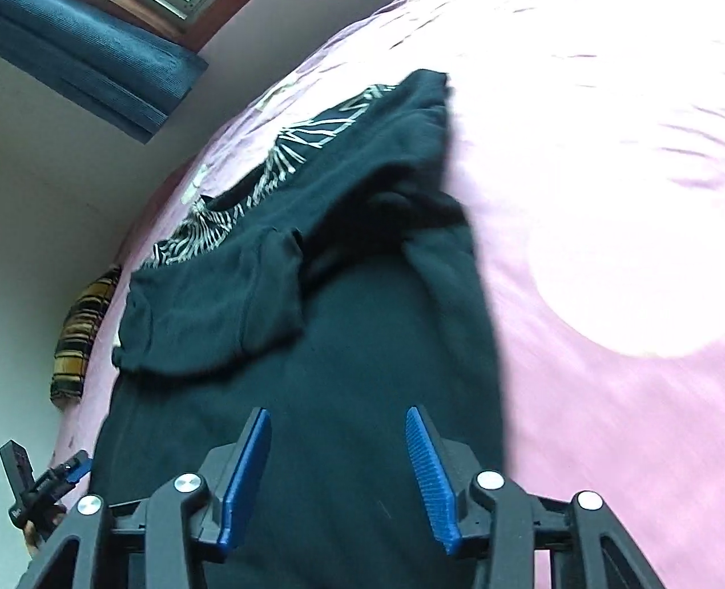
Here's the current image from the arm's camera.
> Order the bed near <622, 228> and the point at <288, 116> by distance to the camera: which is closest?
The bed near <622, 228>
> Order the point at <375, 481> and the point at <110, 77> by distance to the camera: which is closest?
The point at <375, 481>
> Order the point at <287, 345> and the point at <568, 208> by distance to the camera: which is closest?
The point at <568, 208>
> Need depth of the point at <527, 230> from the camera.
18.6 centimeters
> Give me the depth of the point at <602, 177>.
16.7 centimeters
